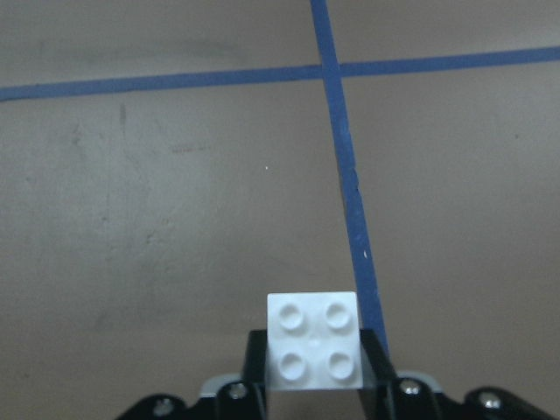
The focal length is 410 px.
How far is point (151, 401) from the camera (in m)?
0.105
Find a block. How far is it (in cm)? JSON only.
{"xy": [311, 327], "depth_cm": 13.8}
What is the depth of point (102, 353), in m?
0.183
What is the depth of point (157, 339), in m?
0.185
